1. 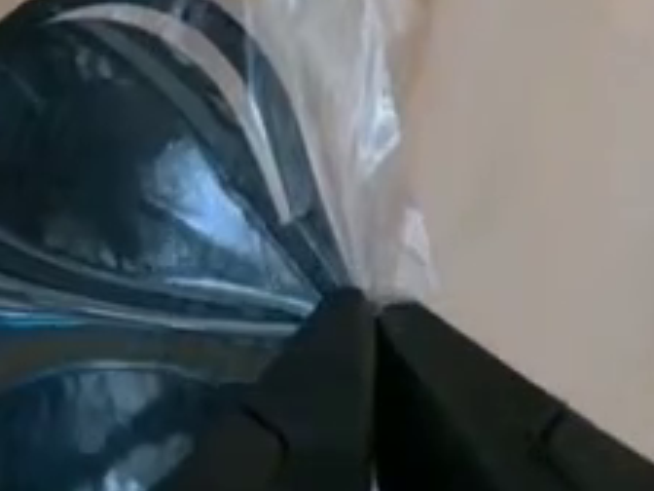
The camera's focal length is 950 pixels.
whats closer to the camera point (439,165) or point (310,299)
Point (310,299)
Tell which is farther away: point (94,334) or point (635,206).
Point (635,206)
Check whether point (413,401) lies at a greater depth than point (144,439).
No
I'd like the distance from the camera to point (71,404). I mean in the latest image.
~13.2 cm
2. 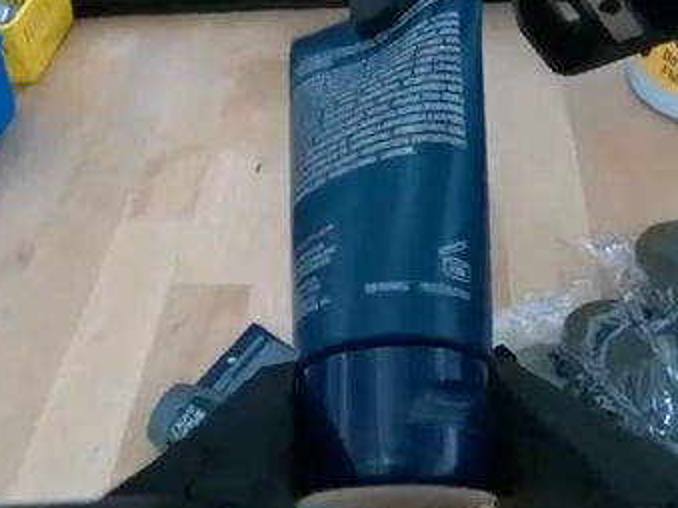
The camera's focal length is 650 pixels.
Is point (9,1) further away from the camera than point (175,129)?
Yes
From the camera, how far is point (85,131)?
~46.0 cm
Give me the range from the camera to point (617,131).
~41.1 cm
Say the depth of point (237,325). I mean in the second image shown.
~34.4 cm
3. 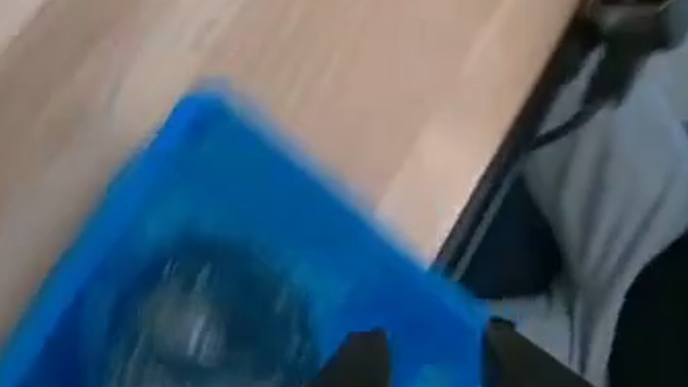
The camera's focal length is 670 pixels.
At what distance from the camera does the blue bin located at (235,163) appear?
~18.8 cm
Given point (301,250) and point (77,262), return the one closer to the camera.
Point (77,262)
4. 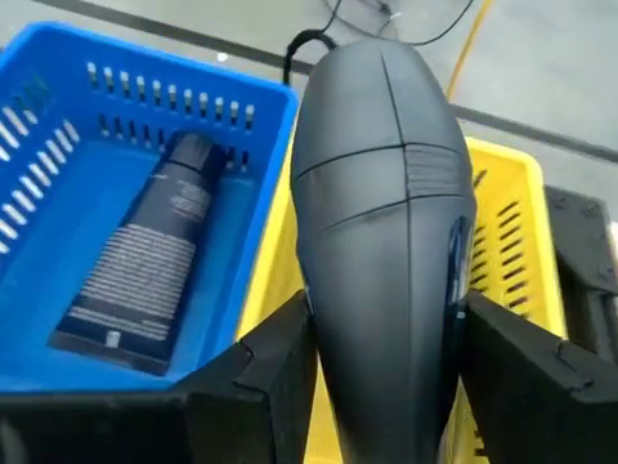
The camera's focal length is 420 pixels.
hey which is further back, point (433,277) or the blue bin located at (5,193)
The blue bin located at (5,193)
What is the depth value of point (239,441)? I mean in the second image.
~7.4 cm
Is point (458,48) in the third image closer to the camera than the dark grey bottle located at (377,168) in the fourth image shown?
No
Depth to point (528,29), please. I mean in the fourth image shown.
~199.4 cm
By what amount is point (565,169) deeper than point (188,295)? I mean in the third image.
~54.2 cm
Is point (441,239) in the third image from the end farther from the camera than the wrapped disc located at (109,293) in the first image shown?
No
